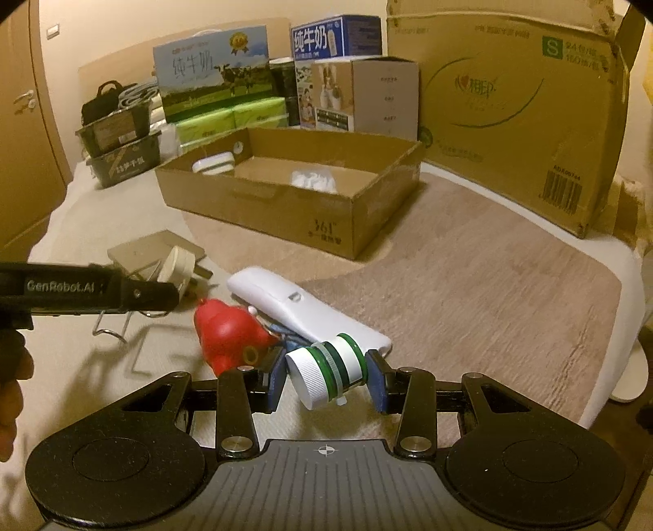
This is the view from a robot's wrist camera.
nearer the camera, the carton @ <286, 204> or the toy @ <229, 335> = toy
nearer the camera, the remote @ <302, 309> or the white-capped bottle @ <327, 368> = white-capped bottle
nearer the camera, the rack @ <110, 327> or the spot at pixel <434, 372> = spot at pixel <434, 372>
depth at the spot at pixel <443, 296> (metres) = 0.246
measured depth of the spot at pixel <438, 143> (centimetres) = 44.6
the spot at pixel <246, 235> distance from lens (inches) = 13.2
